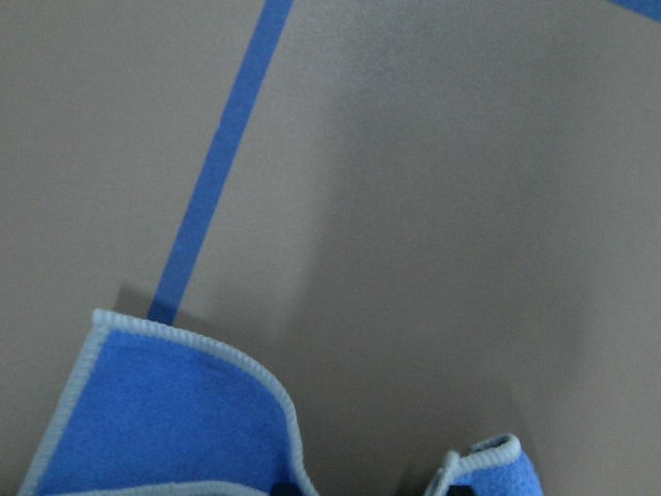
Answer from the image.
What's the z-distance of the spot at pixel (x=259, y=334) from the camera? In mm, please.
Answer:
I'd estimate 184 mm.
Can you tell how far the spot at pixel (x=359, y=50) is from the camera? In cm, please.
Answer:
Its depth is about 18.8 cm.
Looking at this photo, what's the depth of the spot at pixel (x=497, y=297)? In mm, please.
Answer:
Depth: 191 mm.
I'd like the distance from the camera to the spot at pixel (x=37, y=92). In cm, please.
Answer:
That's 17.9 cm.
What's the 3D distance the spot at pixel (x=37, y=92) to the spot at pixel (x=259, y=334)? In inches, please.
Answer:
Best guess: 4.9 in.
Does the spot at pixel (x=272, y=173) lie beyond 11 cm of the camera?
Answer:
Yes
